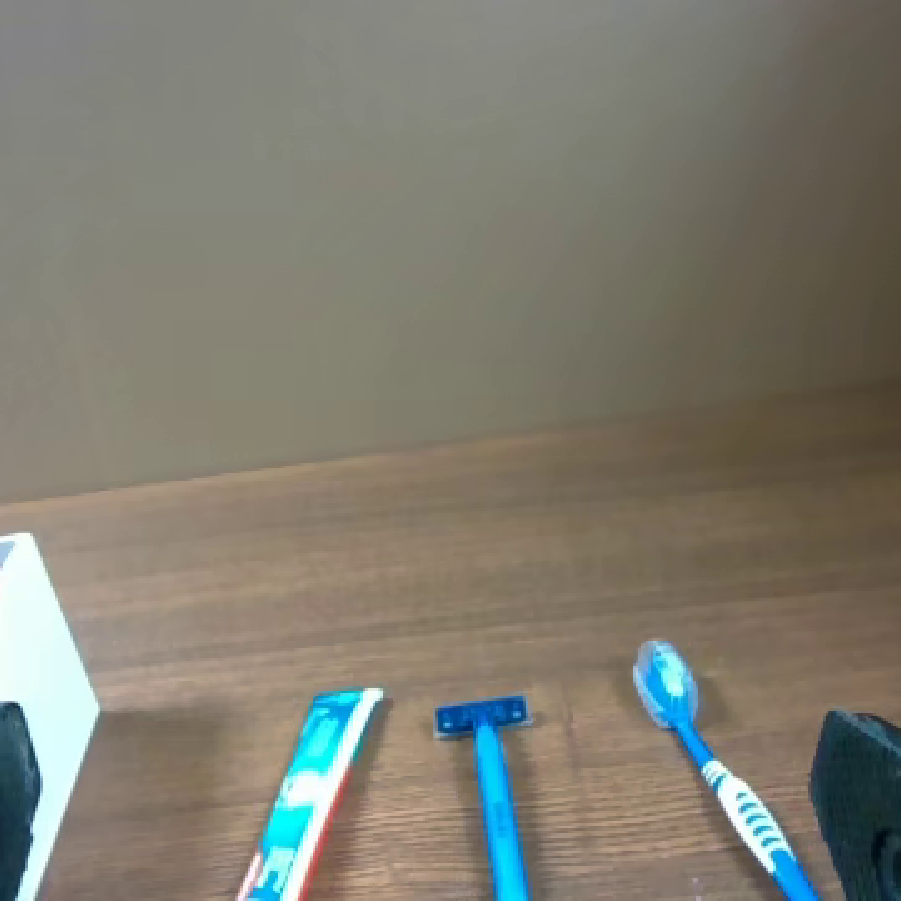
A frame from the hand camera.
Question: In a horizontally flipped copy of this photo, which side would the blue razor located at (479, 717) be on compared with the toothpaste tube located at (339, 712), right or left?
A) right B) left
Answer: B

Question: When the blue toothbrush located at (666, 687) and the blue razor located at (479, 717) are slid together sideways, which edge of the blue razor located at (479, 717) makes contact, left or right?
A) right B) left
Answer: A

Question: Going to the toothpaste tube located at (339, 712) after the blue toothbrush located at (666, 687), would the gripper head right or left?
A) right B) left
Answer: B

